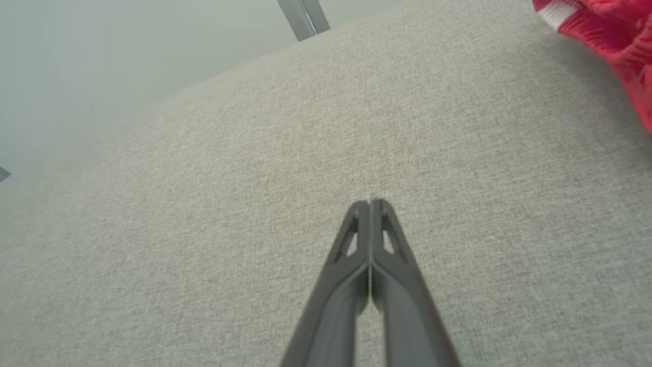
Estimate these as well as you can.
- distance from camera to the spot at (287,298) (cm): 17.2
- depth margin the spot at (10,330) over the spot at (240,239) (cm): 5.0
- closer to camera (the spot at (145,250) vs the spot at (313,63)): spot at (145,250)
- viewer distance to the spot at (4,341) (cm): 25.5
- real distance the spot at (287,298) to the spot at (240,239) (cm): 5.4
